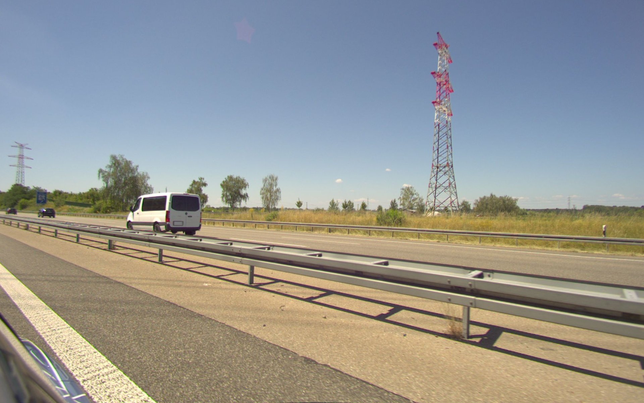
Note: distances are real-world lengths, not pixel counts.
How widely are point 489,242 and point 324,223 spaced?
15253mm

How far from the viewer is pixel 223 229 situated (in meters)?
16.1

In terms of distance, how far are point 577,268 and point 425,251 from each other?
564 cm

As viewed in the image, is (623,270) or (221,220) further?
(221,220)

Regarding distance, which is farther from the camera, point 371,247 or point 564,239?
point 564,239

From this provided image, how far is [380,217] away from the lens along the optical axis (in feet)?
95.2

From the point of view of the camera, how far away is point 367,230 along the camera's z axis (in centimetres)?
2561

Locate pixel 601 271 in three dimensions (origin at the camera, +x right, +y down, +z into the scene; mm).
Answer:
(8127, 1966, 9548)

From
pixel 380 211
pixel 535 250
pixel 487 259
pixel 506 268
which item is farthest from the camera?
pixel 380 211

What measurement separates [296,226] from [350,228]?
599 centimetres

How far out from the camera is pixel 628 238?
59.2 ft

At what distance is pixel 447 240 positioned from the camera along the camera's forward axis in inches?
861

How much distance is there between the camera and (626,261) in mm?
13102

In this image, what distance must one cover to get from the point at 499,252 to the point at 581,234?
863cm

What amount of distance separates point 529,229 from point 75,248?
2475 cm

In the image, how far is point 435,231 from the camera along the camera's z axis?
22096 millimetres

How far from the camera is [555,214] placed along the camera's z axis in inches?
861

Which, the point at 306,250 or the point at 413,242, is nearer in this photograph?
the point at 306,250

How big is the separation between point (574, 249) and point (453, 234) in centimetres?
633

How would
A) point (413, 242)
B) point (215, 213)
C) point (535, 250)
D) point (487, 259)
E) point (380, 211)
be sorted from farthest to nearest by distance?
point (380, 211) → point (413, 242) → point (535, 250) → point (215, 213) → point (487, 259)

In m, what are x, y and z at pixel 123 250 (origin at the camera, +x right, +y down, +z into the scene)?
(-6.81, 1.72, 11.79)

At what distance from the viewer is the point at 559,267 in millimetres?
10359

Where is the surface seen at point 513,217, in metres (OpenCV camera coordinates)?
(14.07, 1.16, 24.04)
